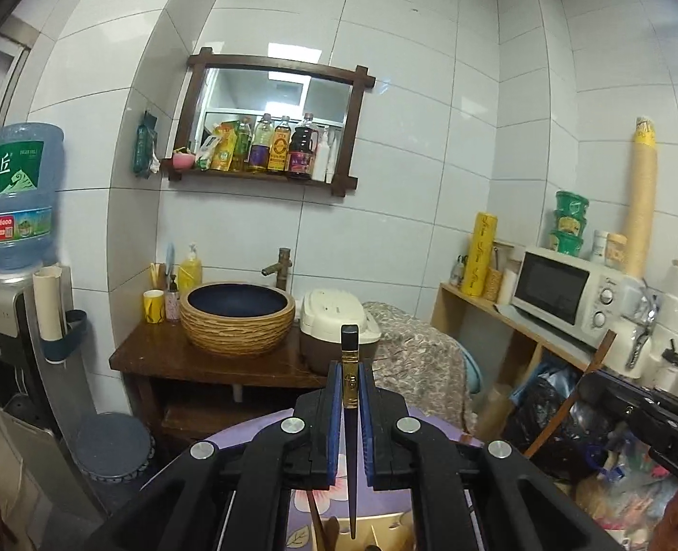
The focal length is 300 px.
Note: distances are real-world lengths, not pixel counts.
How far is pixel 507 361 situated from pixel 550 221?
24.13 inches

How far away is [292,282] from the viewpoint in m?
1.194

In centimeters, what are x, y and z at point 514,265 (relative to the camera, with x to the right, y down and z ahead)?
(69.6, -5.1, 102.5)

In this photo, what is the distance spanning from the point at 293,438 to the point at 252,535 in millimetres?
34

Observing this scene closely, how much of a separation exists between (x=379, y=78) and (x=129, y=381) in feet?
4.955

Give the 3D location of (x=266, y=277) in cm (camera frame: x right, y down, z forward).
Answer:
(-29.0, 0.7, 115.8)

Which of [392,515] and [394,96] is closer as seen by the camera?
[392,515]

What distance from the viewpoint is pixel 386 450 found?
0.067 metres

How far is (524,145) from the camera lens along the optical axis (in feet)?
3.425

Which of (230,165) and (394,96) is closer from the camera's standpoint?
(230,165)

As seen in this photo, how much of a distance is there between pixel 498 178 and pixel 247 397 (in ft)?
4.853

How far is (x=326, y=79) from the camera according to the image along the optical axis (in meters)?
1.013

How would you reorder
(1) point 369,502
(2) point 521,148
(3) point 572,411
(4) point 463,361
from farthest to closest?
(2) point 521,148 → (4) point 463,361 → (3) point 572,411 → (1) point 369,502

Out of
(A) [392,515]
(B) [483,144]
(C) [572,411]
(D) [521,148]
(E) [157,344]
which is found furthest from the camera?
(B) [483,144]

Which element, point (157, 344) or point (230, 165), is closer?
point (157, 344)

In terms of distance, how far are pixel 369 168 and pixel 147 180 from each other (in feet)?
2.824

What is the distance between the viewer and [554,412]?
0.592 m

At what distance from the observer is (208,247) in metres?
1.082

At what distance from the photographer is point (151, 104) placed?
2.298 feet

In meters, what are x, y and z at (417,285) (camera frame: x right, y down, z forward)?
(0.362, 0.046, 1.327)

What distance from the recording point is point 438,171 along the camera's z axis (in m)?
1.213

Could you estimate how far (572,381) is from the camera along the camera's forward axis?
2.067 ft

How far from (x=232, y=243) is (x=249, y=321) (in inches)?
18.24
